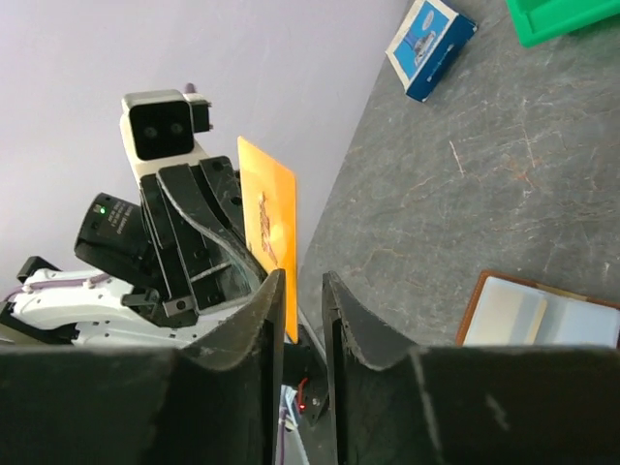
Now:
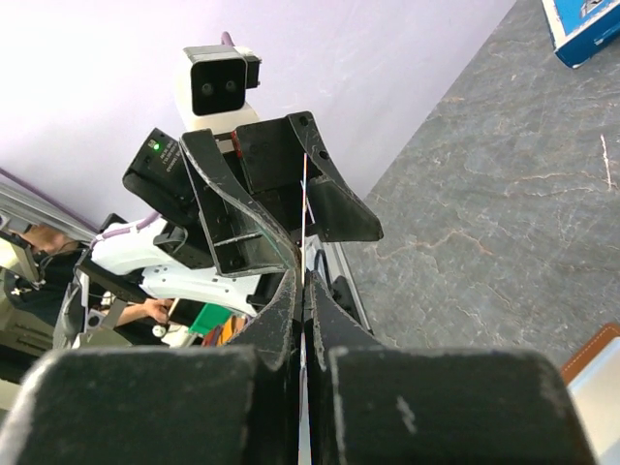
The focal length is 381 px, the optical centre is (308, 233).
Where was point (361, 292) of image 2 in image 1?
[317, 330]
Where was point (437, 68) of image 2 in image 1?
[338, 130]
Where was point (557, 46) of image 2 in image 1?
[405, 89]
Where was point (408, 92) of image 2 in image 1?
[320, 154]
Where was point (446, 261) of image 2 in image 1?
[373, 275]
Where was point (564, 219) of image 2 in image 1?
[441, 208]
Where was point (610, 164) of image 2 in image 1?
[459, 158]
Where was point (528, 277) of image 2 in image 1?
[429, 262]
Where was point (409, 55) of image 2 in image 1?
[312, 125]
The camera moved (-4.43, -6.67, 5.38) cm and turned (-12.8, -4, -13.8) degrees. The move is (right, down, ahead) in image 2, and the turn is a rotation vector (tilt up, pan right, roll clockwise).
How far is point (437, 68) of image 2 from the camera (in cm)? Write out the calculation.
Same point in image 1: (338, 130)
Lens distortion: small
Corrected for the turn = (338, 130) rotated by (12.8, 4, 13.8) degrees = (406, 45)
Shift in x = 406 - 437 = -31 px
Pixels from centre = 406 - 308 = 98 px
Depth = (focal length * move right - pixels from centre * move ahead) / shift = (381 * (-4.43) - 98 * 5.38) / (-31) = (-1687.83 - 527.24) / (-31) = -2215.07 / (-31) = 71.5 cm
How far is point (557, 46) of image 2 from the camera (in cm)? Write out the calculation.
Same point in image 1: (405, 89)
Lens distortion: small
Corrected for the turn = (405, 89) rotated by (12.8, 4, 13.8) degrees = (494, 13)
Shift in x = 494 - 557 = -63 px
Pixels from centre = 494 - 308 = 186 px
Depth = (focal length * move right - pixels from centre * move ahead) / shift = (381 * (-4.43) - 186 * 5.38) / (-63) = (-1687.83 - 1000.68) / (-63) = -2688.51 / (-63) = 42.7 cm
